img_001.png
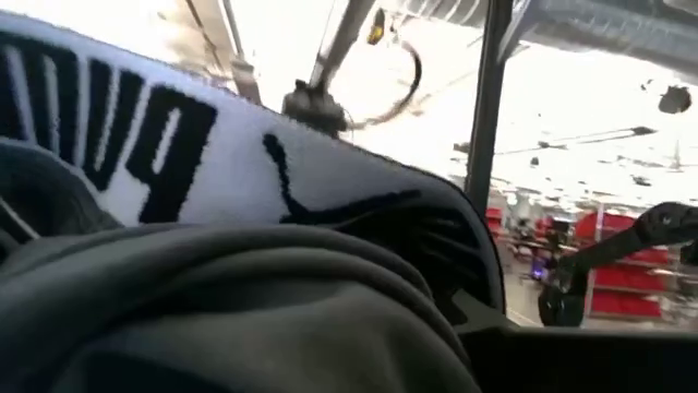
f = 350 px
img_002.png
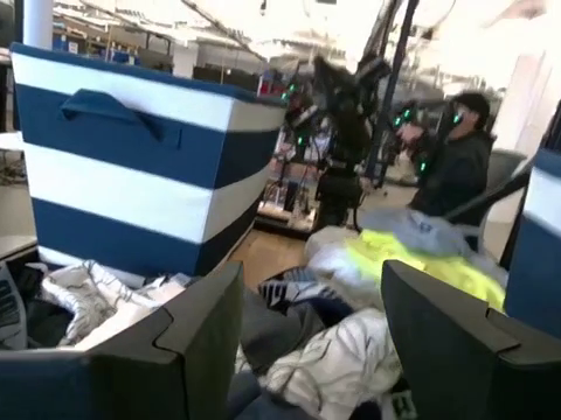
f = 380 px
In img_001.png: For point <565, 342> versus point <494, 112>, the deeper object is point <494, 112>.
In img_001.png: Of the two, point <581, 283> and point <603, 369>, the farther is point <581, 283>.
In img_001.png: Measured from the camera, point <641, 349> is 3.5 cm away.
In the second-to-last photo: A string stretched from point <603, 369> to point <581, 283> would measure 69.4 cm.
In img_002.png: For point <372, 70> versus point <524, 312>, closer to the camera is point <524, 312>.
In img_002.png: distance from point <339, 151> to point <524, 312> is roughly 51.9 cm
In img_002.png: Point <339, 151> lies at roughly 69.4 cm from the camera.
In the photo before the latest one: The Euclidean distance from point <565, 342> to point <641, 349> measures 0.7 cm.
